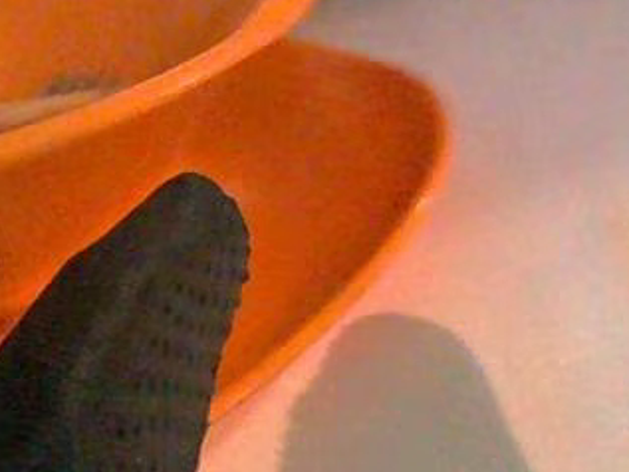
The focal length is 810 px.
Question: hey which is further back, the point at (10, 443) or the point at (235, 215)
Answer: the point at (235, 215)

Question: I need the actual distance from the point at (443, 157) to the point at (336, 467), not the on-screen one.
Answer: roughly 71 mm

Question: Give the range difference of the point at (584, 163) relative to the point at (336, 467).
Answer: roughly 53 mm

Question: Find the distance between the point at (106, 294) and the camera.
Answer: roughly 76 mm

Question: Range to the point at (189, 78)?
Answer: roughly 128 mm

Question: Checking: how far is the point at (443, 157) from my camera right now?
Answer: roughly 174 mm

Question: How far from the point at (189, 78) is the point at (106, 294)?
Answer: roughly 60 mm

Question: If I drew a straight line from the point at (10, 443) to the point at (235, 215), how long would it be?
Answer: roughly 43 mm

